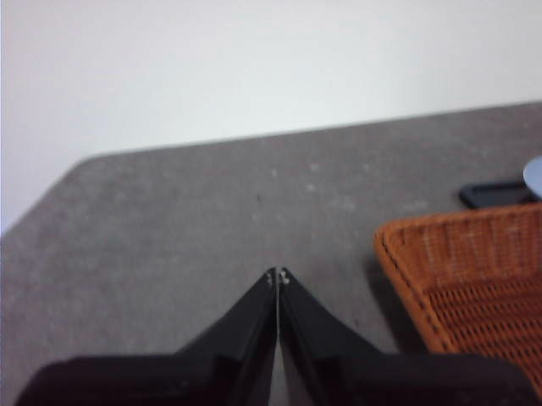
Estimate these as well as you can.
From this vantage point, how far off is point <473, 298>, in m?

Around 0.319 meters.

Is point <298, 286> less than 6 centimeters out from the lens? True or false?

false

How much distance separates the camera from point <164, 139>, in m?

0.759 meters from the camera.

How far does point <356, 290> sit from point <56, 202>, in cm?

That's roughly 47.7 centimeters.

